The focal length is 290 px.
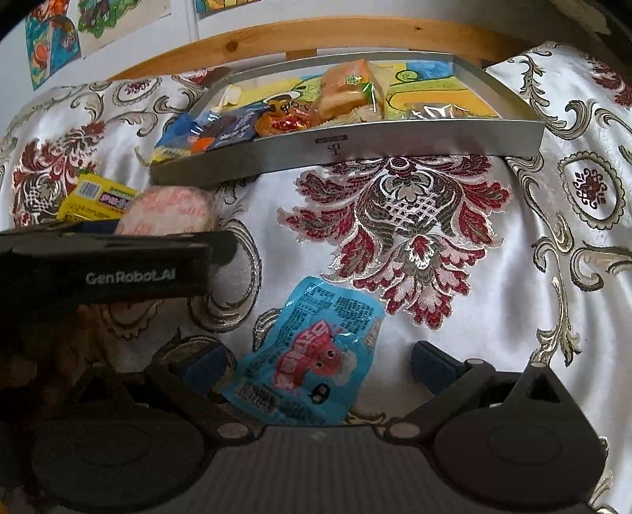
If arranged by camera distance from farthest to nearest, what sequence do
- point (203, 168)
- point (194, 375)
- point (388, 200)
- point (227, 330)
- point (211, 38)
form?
point (211, 38) → point (203, 168) → point (388, 200) → point (227, 330) → point (194, 375)

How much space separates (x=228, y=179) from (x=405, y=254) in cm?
15.8

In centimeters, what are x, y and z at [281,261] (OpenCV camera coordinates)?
(-2.3, -0.8, 17.7)

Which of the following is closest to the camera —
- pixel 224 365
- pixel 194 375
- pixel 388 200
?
pixel 194 375

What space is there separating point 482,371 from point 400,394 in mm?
64

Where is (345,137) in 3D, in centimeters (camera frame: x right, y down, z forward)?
(1.9, -9.8, 19.4)

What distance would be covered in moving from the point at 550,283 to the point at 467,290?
0.184 feet

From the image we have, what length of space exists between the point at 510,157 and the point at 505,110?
3.19 inches

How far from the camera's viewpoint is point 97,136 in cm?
22.6

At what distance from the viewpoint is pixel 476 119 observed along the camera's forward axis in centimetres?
16.9

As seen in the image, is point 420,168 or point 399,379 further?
point 420,168

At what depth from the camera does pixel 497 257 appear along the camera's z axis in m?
0.161

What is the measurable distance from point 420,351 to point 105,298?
13.1cm

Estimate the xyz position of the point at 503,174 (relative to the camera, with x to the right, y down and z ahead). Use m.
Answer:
(0.143, -0.078, 0.186)

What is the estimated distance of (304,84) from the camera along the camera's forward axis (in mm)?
343

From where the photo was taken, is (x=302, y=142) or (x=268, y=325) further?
(x=302, y=142)

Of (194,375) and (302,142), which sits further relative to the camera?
(302,142)

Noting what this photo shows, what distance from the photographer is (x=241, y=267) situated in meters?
0.175

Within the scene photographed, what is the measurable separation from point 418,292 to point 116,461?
162mm

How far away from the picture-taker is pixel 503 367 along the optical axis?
12.7 centimetres

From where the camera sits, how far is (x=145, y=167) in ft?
0.791

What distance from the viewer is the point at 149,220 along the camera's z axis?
6.92 inches

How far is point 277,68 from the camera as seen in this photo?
351mm
